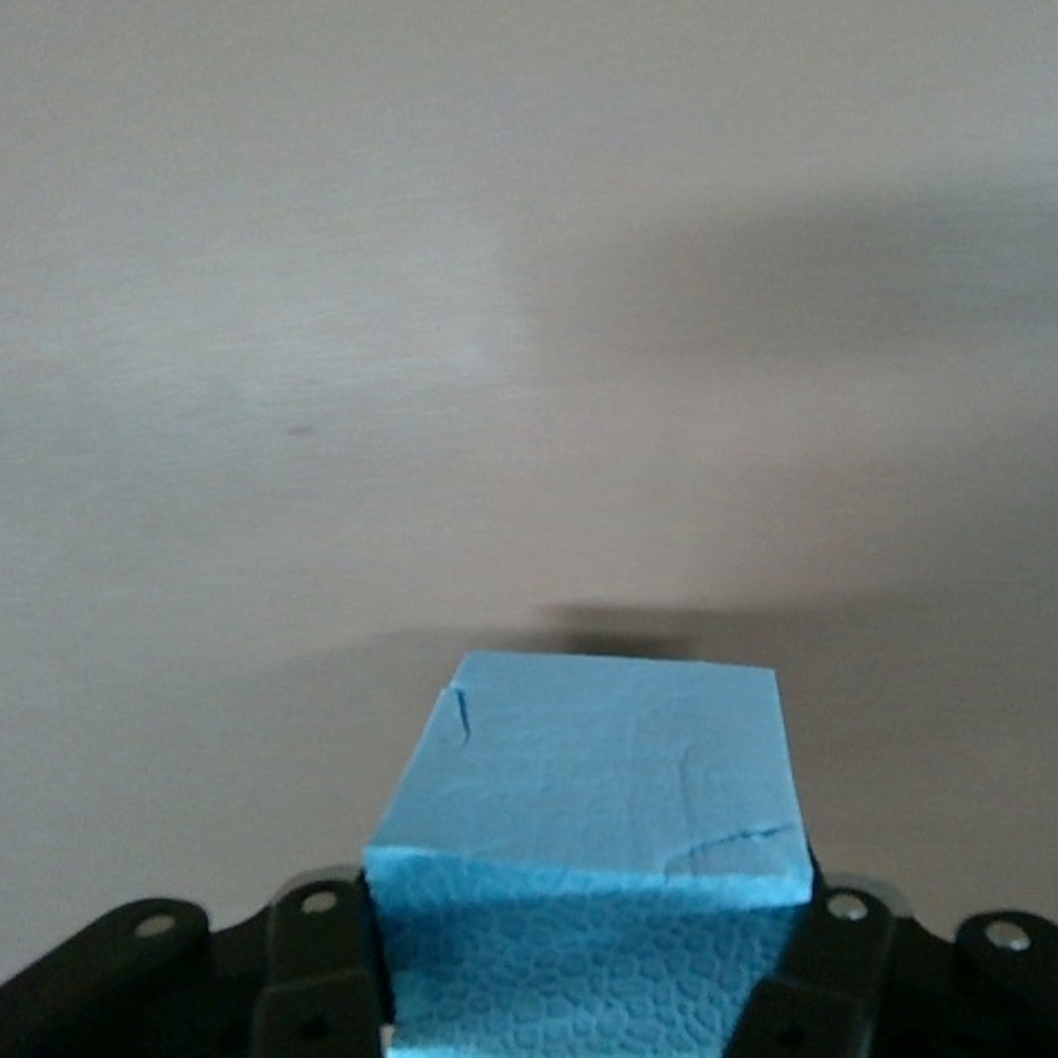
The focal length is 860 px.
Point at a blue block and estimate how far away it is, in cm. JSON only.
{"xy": [587, 859], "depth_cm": 11.8}
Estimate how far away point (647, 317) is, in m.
0.179
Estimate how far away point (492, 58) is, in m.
0.168
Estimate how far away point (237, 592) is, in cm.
19.5
